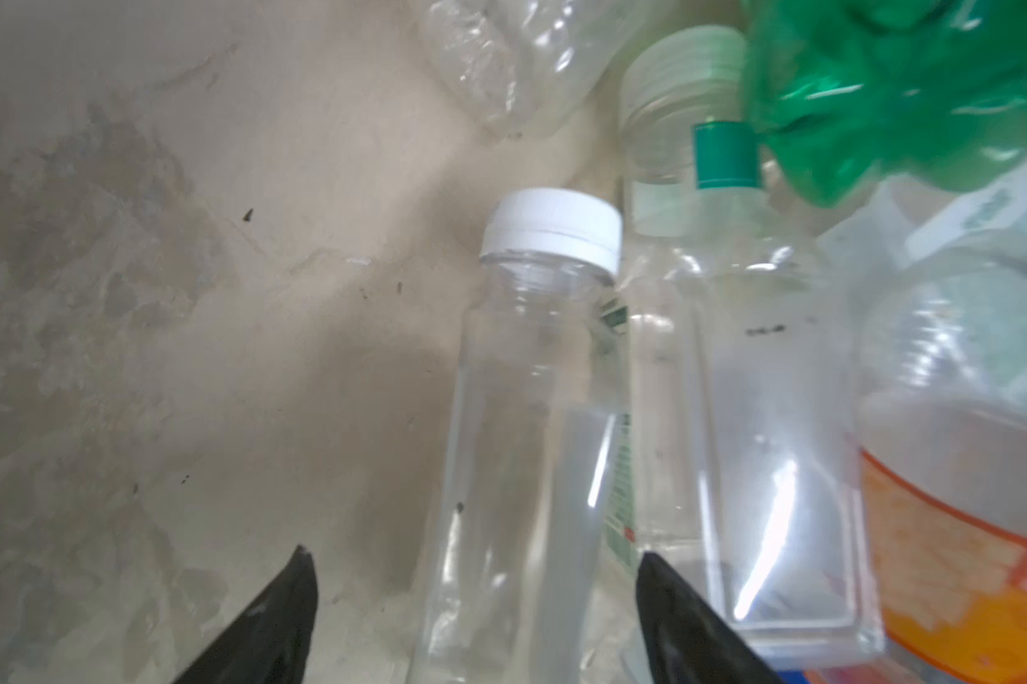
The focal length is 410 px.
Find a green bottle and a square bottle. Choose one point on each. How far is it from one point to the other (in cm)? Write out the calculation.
Green bottle: pixel (904, 78), depth ≈ 8.4 cm
Square bottle: pixel (756, 396), depth ≈ 10.1 cm
Offset across the image ≈ 6.6 cm
Depth offset = 10.1 - 8.4 = 1.7 cm
Distance = sqrt(offset across the image^2 + depth offset^2) = sqrt(6.6^2 + 1.7^2) = 6.8 cm
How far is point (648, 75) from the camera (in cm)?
12.8
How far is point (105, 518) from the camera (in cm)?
15.2
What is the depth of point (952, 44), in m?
0.079
